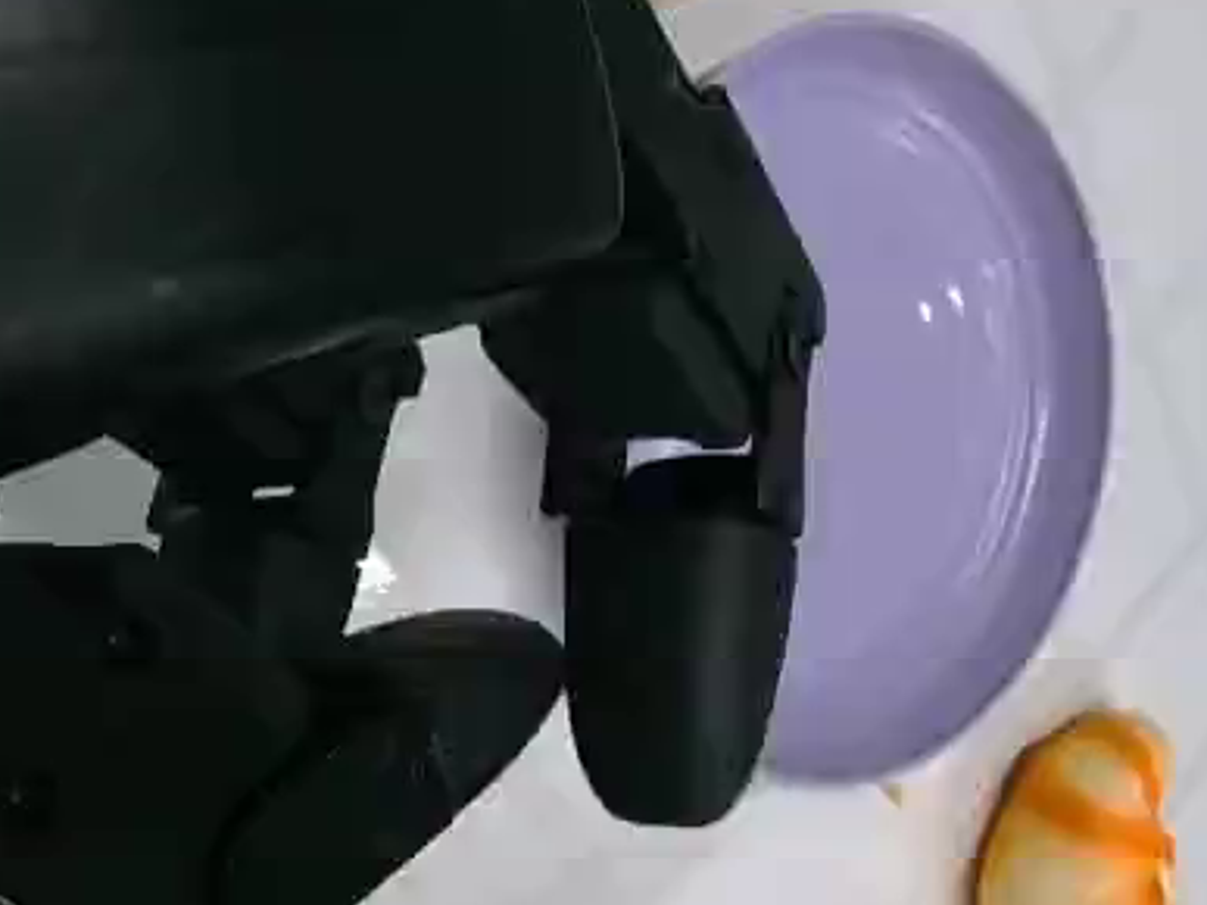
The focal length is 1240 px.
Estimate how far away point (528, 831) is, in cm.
29.6
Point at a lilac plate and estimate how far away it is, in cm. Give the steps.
Location: (962, 372)
Edges: (902, 18), (951, 738)
Span in the image = sqrt((951 - 902)**2 + (738 - 18)**2) = 722 px
Physical span ~ 19.1 cm
Depth = focal length * physical span / span in the image = 1240 * 19.1 / 722 = 32.8 cm
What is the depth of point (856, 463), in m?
0.338
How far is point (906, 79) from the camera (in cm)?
31.5
